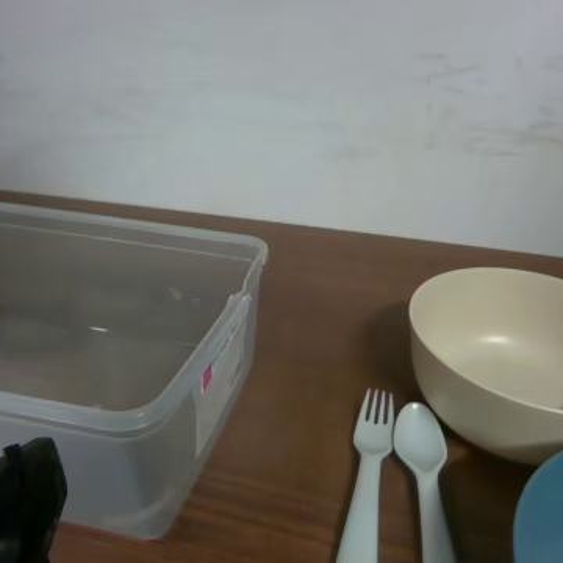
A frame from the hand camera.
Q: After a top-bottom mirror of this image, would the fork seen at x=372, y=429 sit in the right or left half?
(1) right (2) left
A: (1) right
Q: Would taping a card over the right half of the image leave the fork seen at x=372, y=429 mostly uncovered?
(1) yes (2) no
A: (2) no
